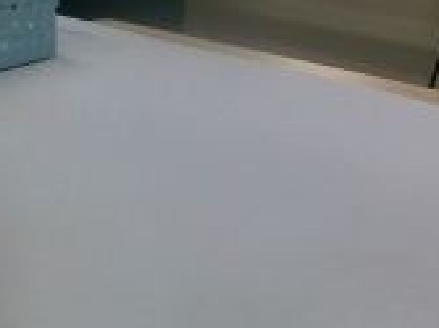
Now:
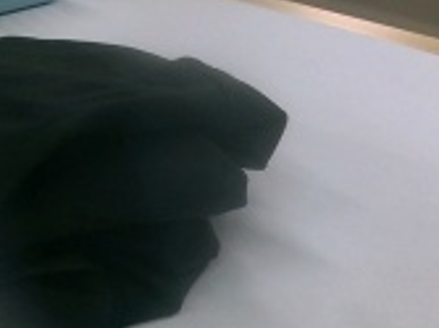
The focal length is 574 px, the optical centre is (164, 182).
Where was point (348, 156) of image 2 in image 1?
[307, 174]
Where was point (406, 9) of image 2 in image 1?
[374, 58]
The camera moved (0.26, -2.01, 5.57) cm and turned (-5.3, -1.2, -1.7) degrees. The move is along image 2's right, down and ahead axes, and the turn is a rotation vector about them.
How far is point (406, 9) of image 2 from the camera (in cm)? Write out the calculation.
Same point in image 1: (374, 58)
Lens distortion: small
Without the rotation = (374, 58) rotated by (5.3, 1.2, 1.7) degrees = (398, 7)
Parallax in x = 398 - 406 = -8 px, too small to triangulate
Depth by eye ~ 140.9 cm
